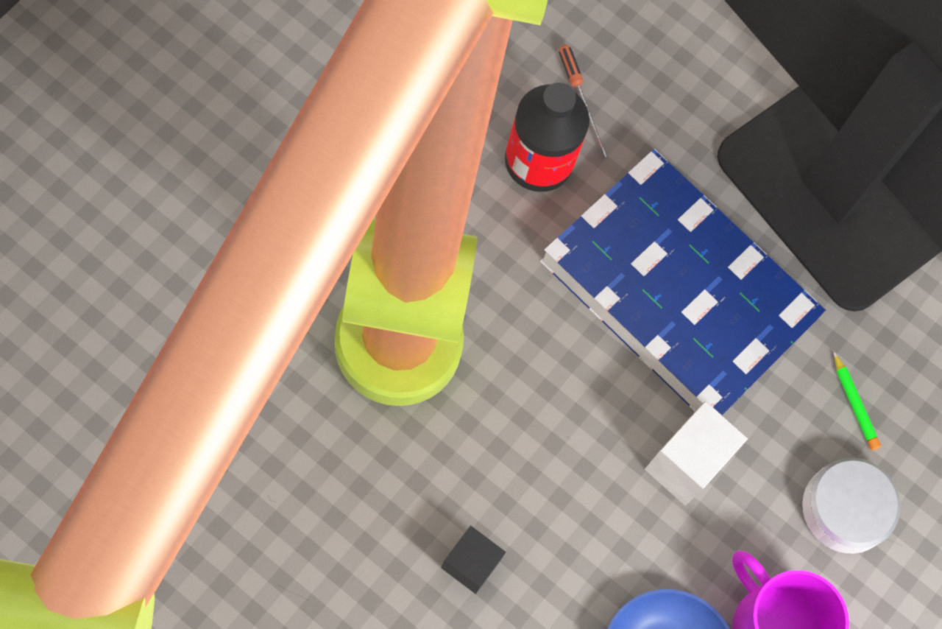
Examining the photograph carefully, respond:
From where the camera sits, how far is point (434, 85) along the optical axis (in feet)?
3.166

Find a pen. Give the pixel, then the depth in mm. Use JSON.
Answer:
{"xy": [856, 404], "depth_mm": 1598}

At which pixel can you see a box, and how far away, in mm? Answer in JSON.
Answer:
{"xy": [695, 453], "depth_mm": 1500}

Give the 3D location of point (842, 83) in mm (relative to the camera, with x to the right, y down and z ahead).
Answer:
(345, -214, 1554)

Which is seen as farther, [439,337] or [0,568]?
[439,337]

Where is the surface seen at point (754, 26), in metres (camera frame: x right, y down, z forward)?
(0.275, -0.279, 1.624)

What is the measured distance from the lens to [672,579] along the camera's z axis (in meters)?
1.538

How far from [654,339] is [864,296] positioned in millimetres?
223

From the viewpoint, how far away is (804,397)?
5.272 ft

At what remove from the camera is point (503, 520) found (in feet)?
5.054

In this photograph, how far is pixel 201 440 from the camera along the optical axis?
0.967 m

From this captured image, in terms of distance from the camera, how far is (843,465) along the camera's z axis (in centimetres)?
155.2

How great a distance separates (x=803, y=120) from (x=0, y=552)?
0.880 m

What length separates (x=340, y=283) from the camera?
1599 millimetres

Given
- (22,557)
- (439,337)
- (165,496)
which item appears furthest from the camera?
(22,557)

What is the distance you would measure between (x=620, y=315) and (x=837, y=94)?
0.951 ft

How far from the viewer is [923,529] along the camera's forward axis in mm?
1576

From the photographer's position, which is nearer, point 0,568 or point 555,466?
point 0,568

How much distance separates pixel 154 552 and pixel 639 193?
0.777 meters
